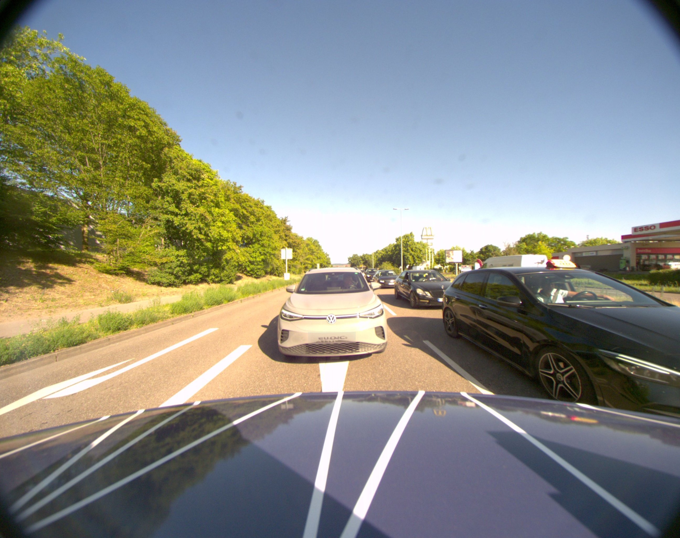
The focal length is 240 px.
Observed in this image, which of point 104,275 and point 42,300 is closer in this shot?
point 42,300

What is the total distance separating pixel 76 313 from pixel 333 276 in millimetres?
10073

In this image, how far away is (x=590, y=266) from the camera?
3939 centimetres

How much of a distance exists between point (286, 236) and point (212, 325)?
4333cm

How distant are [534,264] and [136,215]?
2708cm

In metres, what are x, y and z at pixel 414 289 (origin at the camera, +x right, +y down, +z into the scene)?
(2.83, 0.67, 9.19)

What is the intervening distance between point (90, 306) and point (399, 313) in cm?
1196

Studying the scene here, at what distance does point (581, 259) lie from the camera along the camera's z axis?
41804mm

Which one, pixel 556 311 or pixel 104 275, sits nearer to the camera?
pixel 556 311

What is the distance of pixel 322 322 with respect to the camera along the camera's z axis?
144 inches

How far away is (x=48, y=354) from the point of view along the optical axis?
4.54 metres

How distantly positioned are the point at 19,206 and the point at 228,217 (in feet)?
29.5

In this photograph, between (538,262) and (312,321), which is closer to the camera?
(312,321)

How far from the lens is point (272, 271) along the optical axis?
38.0m

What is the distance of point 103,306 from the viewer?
32.0 ft

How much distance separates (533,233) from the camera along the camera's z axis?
6355cm

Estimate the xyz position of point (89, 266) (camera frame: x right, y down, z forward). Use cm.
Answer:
(-1343, -26, 1271)

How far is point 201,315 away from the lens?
9.20 m

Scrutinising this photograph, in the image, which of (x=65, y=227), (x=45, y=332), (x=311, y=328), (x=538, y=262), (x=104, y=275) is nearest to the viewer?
(x=311, y=328)

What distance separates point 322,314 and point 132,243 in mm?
16423

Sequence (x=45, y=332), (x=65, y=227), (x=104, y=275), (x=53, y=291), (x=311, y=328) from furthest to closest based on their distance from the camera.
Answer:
(x=104, y=275) > (x=65, y=227) > (x=53, y=291) > (x=45, y=332) > (x=311, y=328)

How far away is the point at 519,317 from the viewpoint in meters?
3.09

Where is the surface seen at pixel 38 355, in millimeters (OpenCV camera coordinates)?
(-5487, 1524, 4331)
